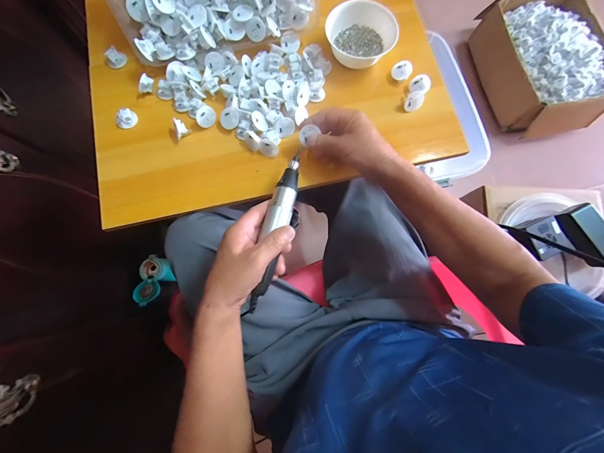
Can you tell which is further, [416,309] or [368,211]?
[368,211]

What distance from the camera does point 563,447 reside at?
0.172 meters

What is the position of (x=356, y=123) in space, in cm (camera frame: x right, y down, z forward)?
(7.5, -14.2, 36.6)

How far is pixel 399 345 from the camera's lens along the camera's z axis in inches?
13.95

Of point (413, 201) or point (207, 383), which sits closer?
point (207, 383)

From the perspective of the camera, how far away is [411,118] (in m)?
0.446

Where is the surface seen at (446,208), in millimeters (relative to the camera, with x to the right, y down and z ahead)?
(186, -24, 344)

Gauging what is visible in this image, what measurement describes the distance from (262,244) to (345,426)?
0.658 feet

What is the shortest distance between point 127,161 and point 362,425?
1.569 feet

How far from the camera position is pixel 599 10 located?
128.1 centimetres

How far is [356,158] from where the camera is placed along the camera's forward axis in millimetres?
360

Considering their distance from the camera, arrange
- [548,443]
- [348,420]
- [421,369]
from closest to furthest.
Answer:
[548,443] < [348,420] < [421,369]

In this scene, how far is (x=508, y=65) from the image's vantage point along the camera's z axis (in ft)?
2.831

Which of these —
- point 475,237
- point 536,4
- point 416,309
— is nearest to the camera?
point 475,237

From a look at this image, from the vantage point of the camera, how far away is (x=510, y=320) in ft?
1.075

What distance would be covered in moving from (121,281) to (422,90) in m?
0.721

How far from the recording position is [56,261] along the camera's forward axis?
468 mm

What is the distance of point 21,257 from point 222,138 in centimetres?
35.9

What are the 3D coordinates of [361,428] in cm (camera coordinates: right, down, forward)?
(5.7, 19.2, 25.4)

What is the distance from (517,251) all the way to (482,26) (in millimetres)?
977

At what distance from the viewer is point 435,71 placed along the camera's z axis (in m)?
0.465

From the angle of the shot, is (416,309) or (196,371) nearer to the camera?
(196,371)

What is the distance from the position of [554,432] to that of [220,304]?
0.942ft
